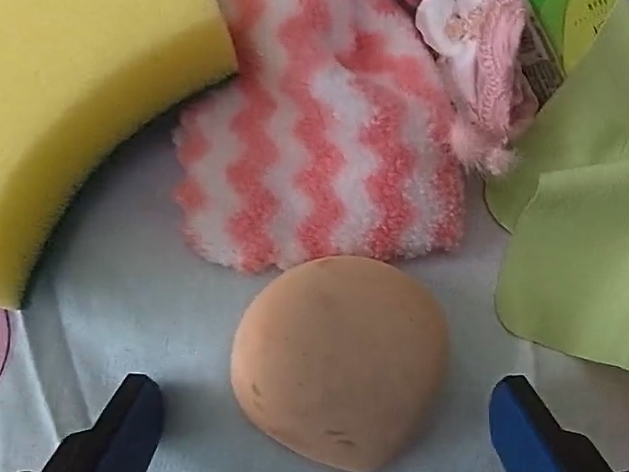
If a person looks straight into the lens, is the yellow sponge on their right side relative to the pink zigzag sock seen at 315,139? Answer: Yes.
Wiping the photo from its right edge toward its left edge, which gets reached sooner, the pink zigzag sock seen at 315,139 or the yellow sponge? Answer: The pink zigzag sock.
